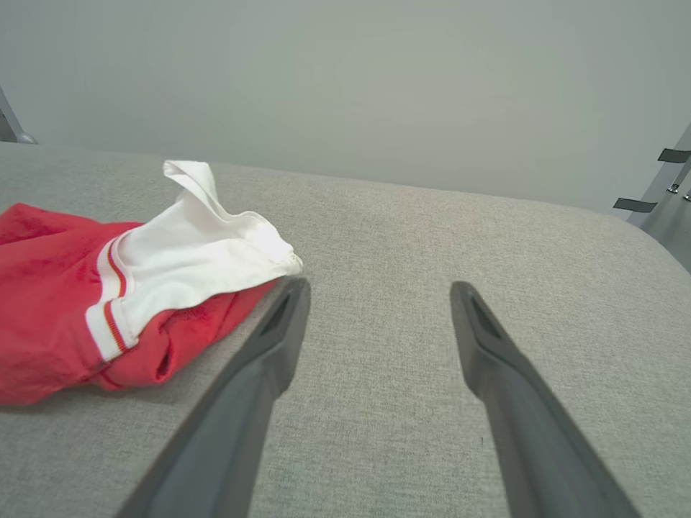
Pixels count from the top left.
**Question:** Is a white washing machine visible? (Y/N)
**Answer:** N.

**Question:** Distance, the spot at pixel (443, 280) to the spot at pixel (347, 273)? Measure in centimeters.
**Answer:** ~7.7 cm.

